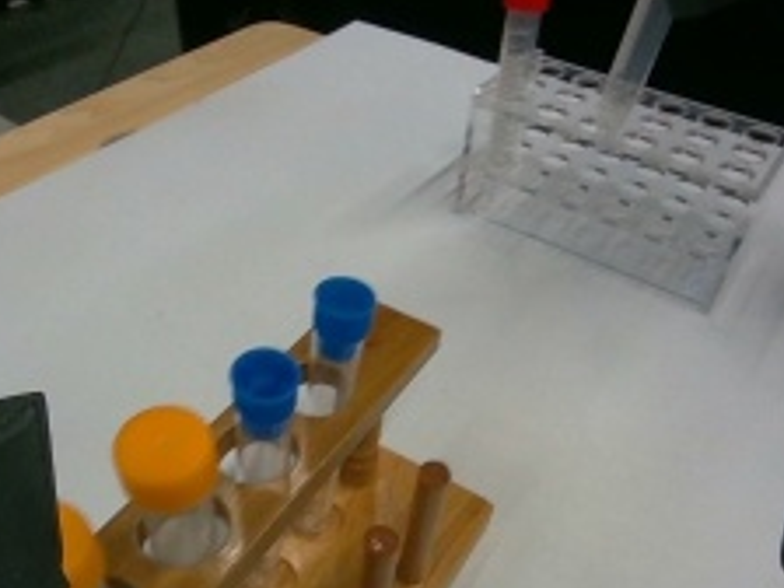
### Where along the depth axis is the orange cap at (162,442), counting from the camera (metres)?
0.156 metres

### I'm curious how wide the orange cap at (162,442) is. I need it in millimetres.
20 millimetres

